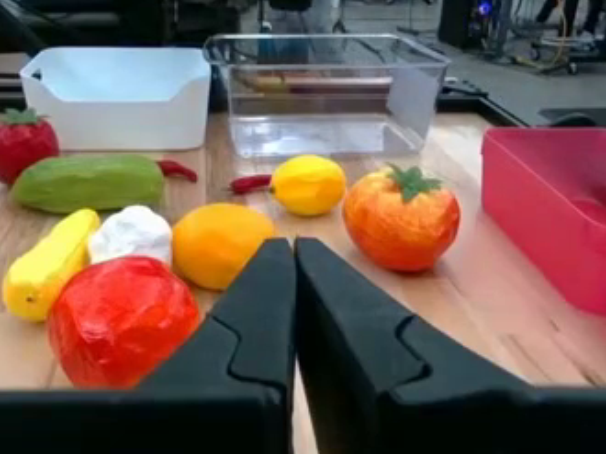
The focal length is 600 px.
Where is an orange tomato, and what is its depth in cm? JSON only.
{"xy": [401, 210], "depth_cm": 40.2}
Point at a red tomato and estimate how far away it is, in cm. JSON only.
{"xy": [21, 142], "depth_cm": 50.6}
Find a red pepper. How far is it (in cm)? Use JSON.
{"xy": [184, 173], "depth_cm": 56.3}
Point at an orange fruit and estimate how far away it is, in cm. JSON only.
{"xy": [221, 234], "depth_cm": 38.4}
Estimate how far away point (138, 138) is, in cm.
61.9
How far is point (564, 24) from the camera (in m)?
4.102
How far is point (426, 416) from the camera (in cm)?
4.9
